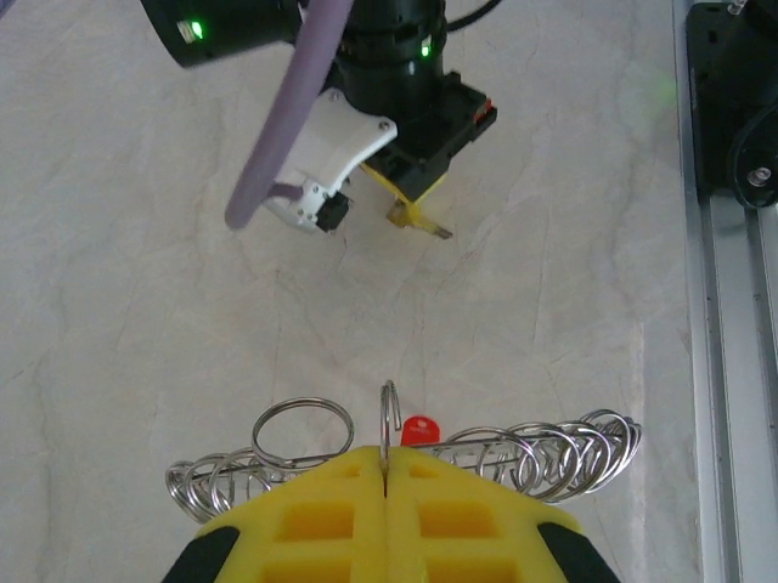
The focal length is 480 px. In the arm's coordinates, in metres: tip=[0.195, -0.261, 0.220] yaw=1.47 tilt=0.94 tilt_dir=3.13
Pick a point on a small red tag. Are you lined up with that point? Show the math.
Small red tag: pixel (419, 430)
Going straight down, the gripper lands at: (428, 516)
Gap right in the image ≈ -0.002 m
Gap up in the image ≈ 0.046 m
Image right, in the arm's axes = (cos(yaw), sin(yaw)) = (cos(1.47), sin(1.47)) = (0.101, 0.995)
Image up, in the arm's axes = (-sin(yaw), cos(yaw)) = (-0.995, 0.101)
Move = gap right × image right + gap up × image up = -0.002 × (0.101, 0.995) + 0.046 × (-0.995, 0.101) = (-0.046, 0.003) m
Target = tip + move = (0.195, -0.261) + (-0.046, 0.003) = (0.149, -0.258) m
Distance to move = √((-0.046)² + 0.003²) = 0.046 m
Lined up (within 0.02 m)? 0.046 ≥ 0.02, so no
